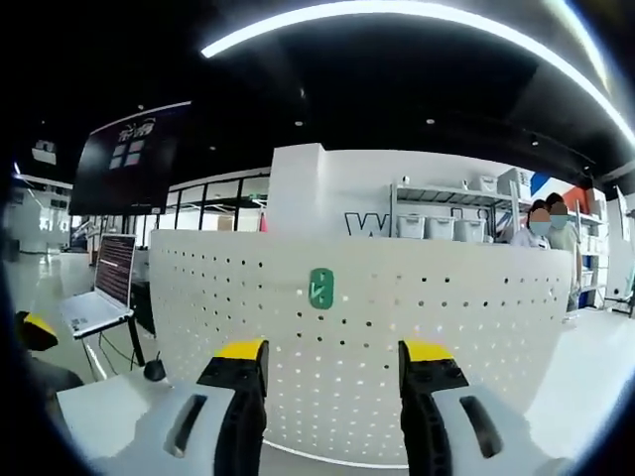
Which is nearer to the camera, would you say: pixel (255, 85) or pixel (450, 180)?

Pixel (255, 85).

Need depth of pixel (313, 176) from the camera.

Around 2.69 metres.

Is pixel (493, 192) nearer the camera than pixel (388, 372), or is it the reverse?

Pixel (388, 372).

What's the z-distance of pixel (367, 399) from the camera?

Around 0.20 metres.

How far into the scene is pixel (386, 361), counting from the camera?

Around 0.20 metres.

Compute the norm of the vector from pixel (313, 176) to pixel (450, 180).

Around 1.90 metres.

